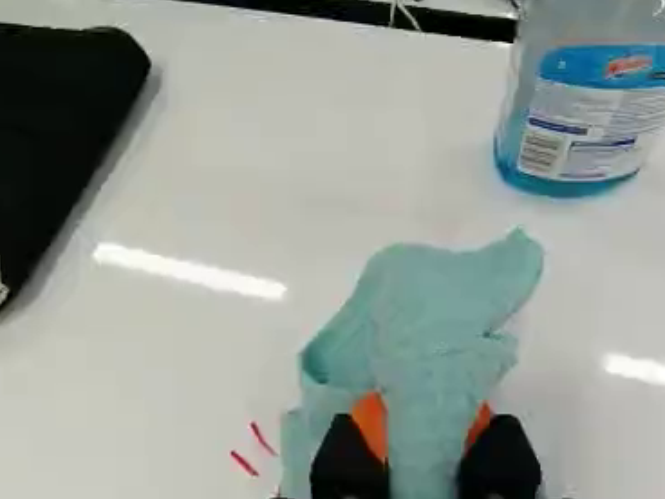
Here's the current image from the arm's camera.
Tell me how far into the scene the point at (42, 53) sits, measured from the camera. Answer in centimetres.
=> 42 centimetres
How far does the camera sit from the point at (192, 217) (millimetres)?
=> 363 millimetres
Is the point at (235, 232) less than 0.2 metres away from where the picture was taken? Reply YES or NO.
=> NO
